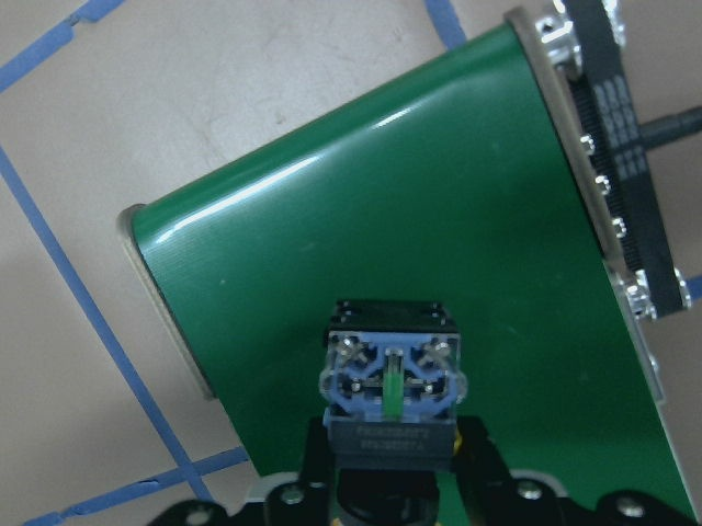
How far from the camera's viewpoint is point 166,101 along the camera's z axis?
0.825 ft

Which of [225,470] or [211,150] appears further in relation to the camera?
[225,470]

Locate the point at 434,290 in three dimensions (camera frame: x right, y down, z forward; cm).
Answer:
(2.8, 0.9, 17.4)

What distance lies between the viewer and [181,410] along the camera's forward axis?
0.298 meters

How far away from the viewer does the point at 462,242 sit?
168mm

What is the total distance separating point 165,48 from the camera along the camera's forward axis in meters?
0.245

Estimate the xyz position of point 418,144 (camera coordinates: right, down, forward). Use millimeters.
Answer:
(21, -39, 163)

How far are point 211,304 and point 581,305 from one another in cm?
13.0

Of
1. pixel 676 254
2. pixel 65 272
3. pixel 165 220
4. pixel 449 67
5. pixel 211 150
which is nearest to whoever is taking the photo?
pixel 449 67

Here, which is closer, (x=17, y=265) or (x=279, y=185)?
(x=279, y=185)

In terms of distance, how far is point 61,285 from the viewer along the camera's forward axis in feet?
0.960

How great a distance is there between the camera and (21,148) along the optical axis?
27.4 centimetres

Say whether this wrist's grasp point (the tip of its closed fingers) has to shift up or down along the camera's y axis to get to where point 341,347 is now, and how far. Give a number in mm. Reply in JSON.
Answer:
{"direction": "up", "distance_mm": 35}

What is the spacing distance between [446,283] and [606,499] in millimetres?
82

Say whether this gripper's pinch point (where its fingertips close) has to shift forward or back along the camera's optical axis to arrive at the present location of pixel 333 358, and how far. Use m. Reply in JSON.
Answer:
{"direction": "back", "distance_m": 0.019}

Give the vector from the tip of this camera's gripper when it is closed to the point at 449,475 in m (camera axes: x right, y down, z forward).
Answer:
(0.022, 0.018, 0.023)

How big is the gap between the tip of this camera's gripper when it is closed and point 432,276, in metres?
0.057

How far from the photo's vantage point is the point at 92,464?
32.3 centimetres

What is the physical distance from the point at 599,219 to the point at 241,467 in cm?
24.2

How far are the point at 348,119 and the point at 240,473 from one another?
0.748 feet

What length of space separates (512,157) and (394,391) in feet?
0.266

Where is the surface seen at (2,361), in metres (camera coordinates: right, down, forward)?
(-0.219, 0.060, 0.316)

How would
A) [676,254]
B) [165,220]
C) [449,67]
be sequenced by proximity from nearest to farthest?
[449,67] → [165,220] → [676,254]

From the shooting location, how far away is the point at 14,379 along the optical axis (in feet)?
1.043

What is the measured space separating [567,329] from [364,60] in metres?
0.144

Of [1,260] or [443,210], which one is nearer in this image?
[443,210]

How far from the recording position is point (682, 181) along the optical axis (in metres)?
0.215
